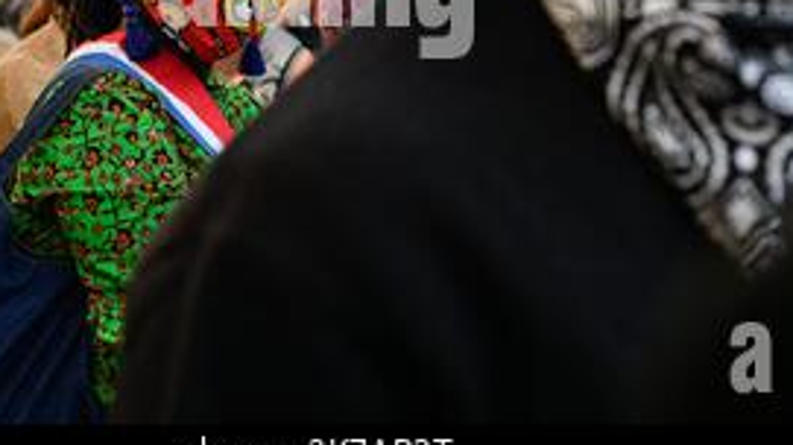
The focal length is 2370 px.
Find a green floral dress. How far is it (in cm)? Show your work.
Position in the image: (112, 194)
Endpoints: (98, 399), (144, 89)
Size in pixels = √((144 − 98)² + (399 − 89)²) = 313 px
Actual size ≈ 32.2 cm
Distance = focal length × actual size / size in pixels = 2370 × 32.2 / 313 = 243.8 cm
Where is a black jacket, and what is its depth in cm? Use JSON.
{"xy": [422, 241], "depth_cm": 151.0}
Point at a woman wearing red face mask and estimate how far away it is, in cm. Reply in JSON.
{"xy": [156, 65], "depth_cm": 257.6}
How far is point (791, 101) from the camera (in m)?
1.580
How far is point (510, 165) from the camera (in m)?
1.537
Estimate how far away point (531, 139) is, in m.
1.550
